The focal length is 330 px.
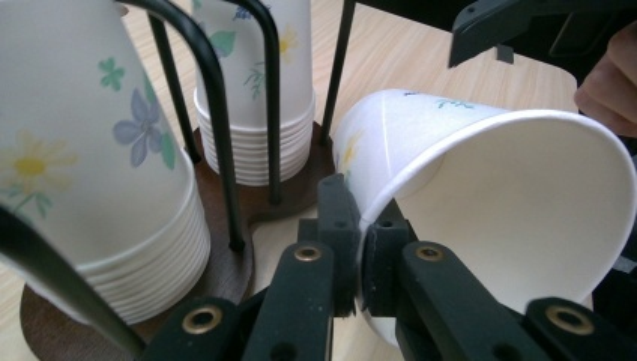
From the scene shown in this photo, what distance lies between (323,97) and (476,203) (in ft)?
0.604

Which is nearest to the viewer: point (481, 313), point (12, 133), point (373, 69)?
point (481, 313)

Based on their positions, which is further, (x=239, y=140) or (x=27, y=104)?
(x=239, y=140)

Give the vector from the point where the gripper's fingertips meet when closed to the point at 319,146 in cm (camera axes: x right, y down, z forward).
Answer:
(-0.9, -3.3, 12.7)

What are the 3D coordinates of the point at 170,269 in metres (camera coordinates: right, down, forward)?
(-0.063, 0.038, 0.137)

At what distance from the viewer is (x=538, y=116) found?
0.247ft

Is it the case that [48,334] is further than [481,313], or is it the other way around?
[48,334]

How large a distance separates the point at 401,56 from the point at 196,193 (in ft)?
1.025

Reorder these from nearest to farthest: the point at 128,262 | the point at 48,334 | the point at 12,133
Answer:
the point at 12,133
the point at 128,262
the point at 48,334

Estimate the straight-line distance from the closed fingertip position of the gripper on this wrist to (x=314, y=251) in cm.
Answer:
4.5

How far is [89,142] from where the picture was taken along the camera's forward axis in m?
0.087

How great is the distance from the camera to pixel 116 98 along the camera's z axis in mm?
89

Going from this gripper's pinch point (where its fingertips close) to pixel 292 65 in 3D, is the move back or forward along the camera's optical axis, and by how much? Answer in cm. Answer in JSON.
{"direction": "forward", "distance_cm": 4.8}

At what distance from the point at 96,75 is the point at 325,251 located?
7.3cm

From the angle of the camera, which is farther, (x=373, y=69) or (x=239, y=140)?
(x=373, y=69)

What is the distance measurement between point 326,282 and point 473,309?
0.085ft

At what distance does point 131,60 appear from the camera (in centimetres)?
9.4

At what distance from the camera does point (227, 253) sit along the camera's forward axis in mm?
177

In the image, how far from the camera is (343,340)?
16.4cm

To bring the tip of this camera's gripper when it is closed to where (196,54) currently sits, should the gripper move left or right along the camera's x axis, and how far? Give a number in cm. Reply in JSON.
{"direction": "left", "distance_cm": 4.7}

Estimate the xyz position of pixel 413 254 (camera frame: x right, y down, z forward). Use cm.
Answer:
(2.1, 1.6, 7.1)

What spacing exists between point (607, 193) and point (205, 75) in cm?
12.6

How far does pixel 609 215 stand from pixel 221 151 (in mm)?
129

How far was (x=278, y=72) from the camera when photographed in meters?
0.139

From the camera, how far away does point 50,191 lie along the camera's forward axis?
88mm

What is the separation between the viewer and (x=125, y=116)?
9.3 cm

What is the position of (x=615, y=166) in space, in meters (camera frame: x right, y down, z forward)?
(0.081, -0.004, 0.089)
